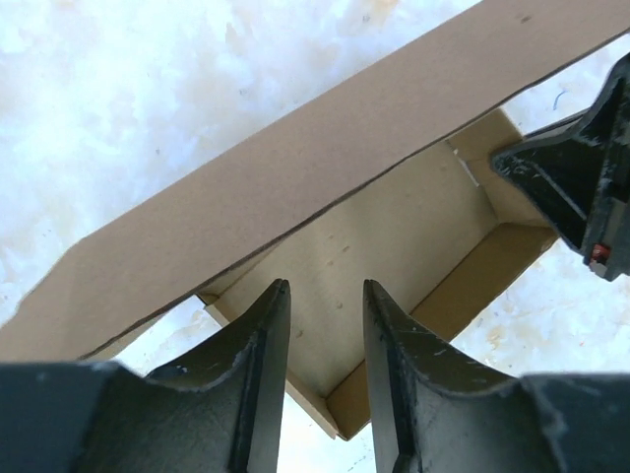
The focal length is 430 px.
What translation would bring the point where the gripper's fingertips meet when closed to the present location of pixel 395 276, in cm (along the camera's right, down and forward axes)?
(4.7, 0.6, 12.0)

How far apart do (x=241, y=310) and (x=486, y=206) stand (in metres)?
0.174

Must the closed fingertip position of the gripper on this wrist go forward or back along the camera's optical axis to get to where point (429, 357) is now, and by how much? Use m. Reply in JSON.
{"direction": "back", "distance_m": 0.067}

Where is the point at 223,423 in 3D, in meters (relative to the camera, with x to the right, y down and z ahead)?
(-0.013, 0.027, 0.062)

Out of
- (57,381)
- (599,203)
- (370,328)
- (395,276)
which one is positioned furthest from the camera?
(395,276)

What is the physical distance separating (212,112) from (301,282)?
0.117m

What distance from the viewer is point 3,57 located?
0.243m

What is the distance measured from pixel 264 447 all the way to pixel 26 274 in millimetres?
199

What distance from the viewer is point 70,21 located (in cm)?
25.1

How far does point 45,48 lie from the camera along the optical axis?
247 millimetres

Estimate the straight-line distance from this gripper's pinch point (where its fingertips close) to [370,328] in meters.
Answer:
0.025

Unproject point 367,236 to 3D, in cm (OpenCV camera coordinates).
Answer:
(3.3, 0.0, 26.6)

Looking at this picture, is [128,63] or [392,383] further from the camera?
[128,63]

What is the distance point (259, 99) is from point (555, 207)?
0.596ft

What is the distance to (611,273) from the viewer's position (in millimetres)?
184

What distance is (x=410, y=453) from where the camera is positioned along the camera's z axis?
73 millimetres

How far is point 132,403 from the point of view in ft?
0.133

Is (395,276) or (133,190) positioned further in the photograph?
(395,276)

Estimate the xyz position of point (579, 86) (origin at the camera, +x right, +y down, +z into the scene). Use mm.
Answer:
(200, -114, 314)

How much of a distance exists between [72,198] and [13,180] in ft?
0.104

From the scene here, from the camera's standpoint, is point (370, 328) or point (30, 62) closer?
point (370, 328)

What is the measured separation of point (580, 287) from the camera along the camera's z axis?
0.296m

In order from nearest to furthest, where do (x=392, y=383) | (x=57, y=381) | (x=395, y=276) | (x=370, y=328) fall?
(x=57, y=381)
(x=392, y=383)
(x=370, y=328)
(x=395, y=276)

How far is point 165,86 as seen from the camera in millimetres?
257

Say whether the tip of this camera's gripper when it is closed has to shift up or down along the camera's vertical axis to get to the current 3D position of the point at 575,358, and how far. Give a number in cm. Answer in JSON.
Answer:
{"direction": "down", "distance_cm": 6.6}

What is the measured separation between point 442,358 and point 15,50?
0.285m

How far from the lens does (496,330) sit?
0.281 m
